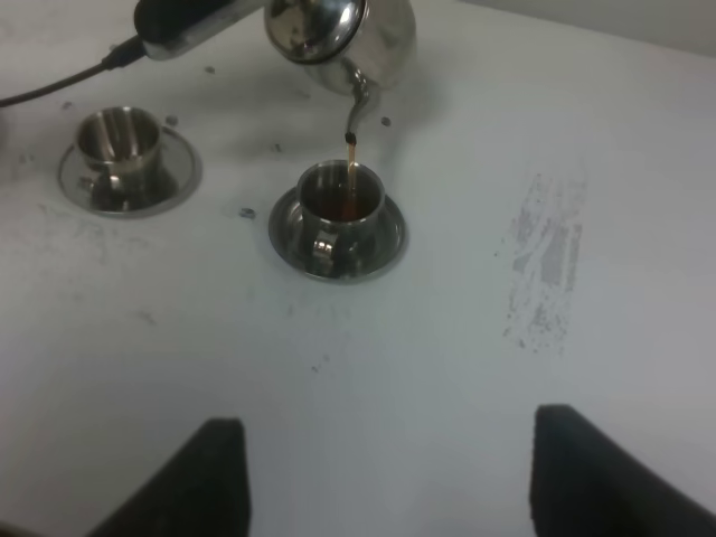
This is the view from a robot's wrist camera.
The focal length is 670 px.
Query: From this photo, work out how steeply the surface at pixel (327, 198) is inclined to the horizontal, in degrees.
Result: 51
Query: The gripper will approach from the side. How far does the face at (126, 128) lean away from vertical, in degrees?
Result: 29
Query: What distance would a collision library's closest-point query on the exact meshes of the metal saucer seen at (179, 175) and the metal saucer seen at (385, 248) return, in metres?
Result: 0.063
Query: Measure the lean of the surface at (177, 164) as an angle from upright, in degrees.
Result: 61
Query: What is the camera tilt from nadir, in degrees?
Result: 39
